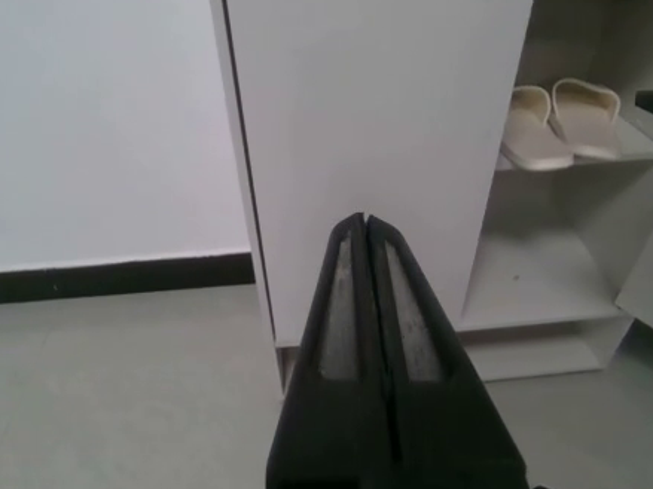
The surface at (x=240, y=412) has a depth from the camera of 56.9 cm.
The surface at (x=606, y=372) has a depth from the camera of 61.4 cm.
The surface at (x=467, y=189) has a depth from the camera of 39.9 cm.
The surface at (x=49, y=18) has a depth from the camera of 48.7 cm.
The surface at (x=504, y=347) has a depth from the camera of 62.1 cm.
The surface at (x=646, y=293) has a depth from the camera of 49.0 cm.
